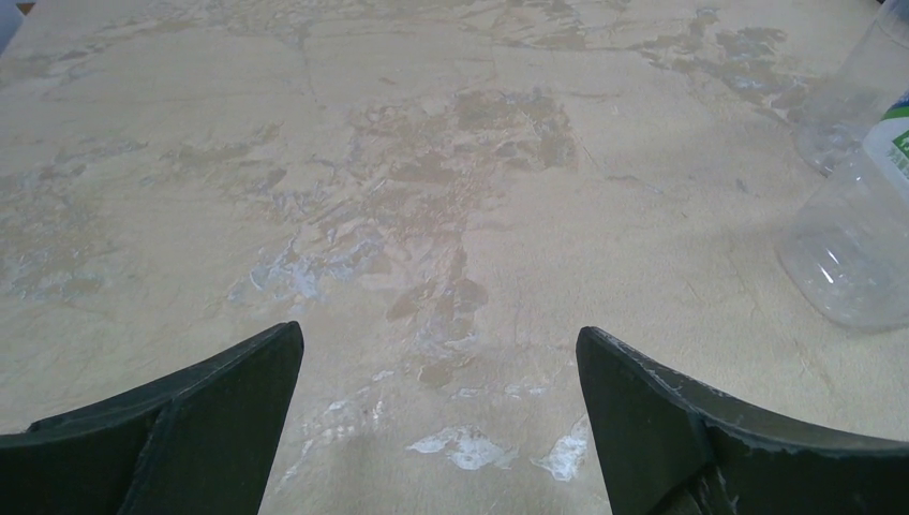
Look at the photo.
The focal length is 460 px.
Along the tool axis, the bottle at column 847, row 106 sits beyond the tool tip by 16.1 centimetres.
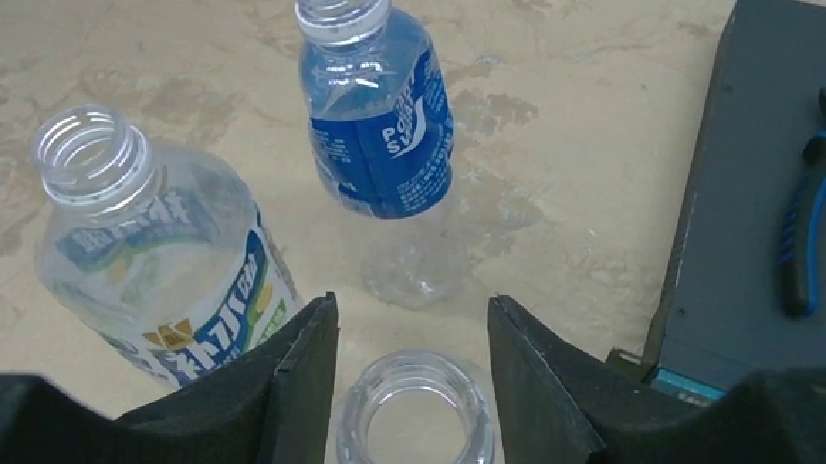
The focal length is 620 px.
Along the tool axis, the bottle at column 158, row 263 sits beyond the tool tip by 3.7 centimetres.
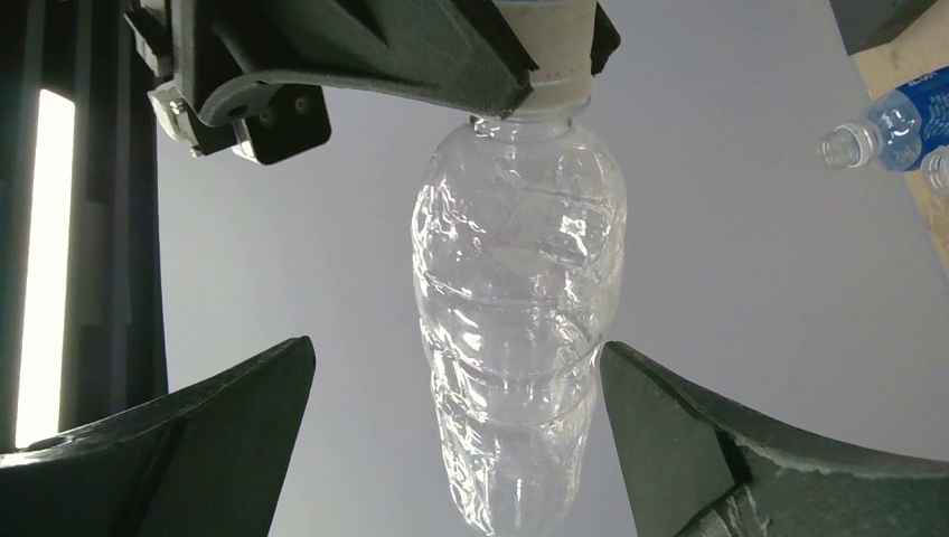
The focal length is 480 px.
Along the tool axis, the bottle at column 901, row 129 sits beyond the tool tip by 19.8 centimetres.
